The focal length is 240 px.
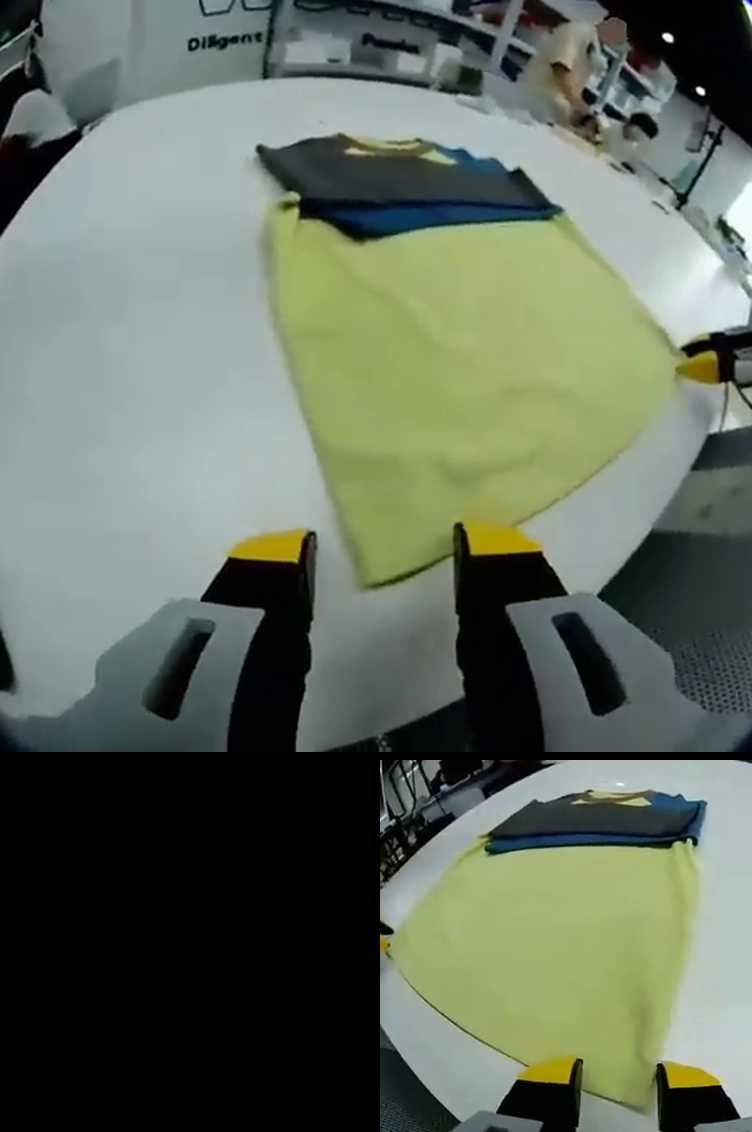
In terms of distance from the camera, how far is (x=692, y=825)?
0.230 meters

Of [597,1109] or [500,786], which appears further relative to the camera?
[500,786]

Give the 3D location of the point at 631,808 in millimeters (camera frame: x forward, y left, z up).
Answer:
(303, -87, 204)

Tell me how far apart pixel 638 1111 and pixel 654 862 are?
0.212 meters

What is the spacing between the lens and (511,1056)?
0.138 meters

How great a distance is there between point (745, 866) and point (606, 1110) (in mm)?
241

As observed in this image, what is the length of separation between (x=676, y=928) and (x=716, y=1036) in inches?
3.26

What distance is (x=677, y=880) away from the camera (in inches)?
7.46

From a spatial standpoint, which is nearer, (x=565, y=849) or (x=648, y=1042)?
(x=648, y=1042)

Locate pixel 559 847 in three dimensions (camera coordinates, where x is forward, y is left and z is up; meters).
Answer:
(0.282, 0.012, 0.122)

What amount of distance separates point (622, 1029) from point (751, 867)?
20.1 cm

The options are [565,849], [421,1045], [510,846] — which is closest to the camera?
[421,1045]

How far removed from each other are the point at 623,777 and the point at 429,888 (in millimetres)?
479

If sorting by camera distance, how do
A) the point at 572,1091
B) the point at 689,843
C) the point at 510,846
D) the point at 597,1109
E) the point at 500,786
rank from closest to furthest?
the point at 572,1091 < the point at 597,1109 < the point at 689,843 < the point at 510,846 < the point at 500,786

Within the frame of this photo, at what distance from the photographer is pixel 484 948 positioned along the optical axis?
0.206m

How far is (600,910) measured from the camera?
0.192 meters

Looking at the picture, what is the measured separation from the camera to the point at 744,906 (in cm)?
15.3

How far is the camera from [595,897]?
204 millimetres

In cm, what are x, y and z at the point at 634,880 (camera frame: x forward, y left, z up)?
(20.5, -5.9, 5.9)

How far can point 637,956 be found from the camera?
155 mm

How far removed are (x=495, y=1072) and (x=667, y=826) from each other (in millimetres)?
294

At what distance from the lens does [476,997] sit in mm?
175

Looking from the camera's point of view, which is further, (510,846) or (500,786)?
(500,786)
